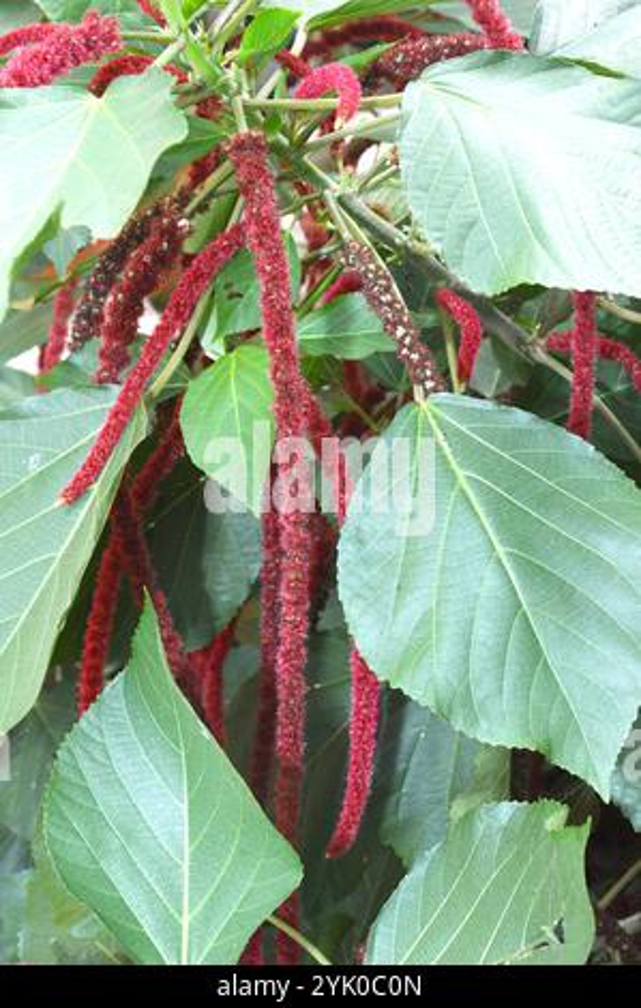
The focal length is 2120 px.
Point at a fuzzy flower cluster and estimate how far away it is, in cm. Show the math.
Location: (138, 290)
Opposite edges: (99, 382), (174, 202)
Size in the image = √((174 - 99)² + (382 - 202)²) = 195 px
Real size ≈ 9.7 cm
Distance from the camera = focal length · real size / size in the image = 2120 · 9.7 / 195 = 105.5 cm
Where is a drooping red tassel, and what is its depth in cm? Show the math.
Location: (288, 520)
Opposite edges: (256, 134), (294, 957)
Size in the image = √((294 - 256)² + (957 - 134)²) = 824 px
Real size ≈ 38.8 cm
Distance from the camera = focal length · real size / size in the image = 2120 · 38.8 / 824 = 99.8 cm
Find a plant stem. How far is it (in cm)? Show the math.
Location: (181, 348)
Opposite edges: (153, 397), (209, 290)
Size in the image = √((209 - 153)² + (397 - 290)²) = 121 px
Real size ≈ 6.2 cm
Distance from the camera = focal length · real size / size in the image = 2120 · 6.2 / 121 = 108.6 cm
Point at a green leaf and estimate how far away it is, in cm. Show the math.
Location: (161, 824)
Opposite edges: (110, 687), (217, 961)
Size in the image = √((217 - 110)² + (961 - 687)²) = 294 px
Real size ≈ 13.8 cm
Distance from the camera = focal length · real size / size in the image = 2120 · 13.8 / 294 = 99.5 cm
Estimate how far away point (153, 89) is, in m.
0.99
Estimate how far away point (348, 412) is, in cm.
127.0
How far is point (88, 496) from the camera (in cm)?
104.3
